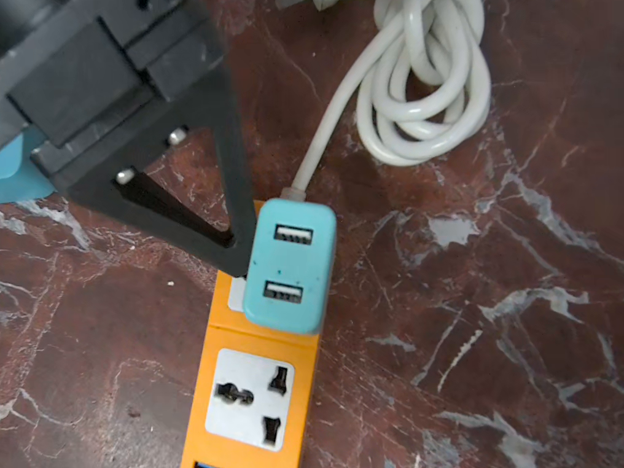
Q: Need depth of the point at 218,323 from the camera.
A: Maybe 17.6cm.
Q: i need the depth for the point at 510,136
A: Estimated at 22.1cm.
Q: Which one is farther, camera-wise: the point at 468,341 or the point at 319,52?
A: It's the point at 319,52.
Q: what is distance of the point at 587,239 to the camera
A: Roughly 20.9cm.
Q: What depth does the camera see the point at 74,334 at?
A: About 21.0cm from the camera.
Q: What is the Euclidean distance between the point at 218,323 and the point at 505,247?
A: My estimate is 13.5cm.
Q: how far away is the point at 505,247 from the camera in this shot
A: Maybe 20.9cm.
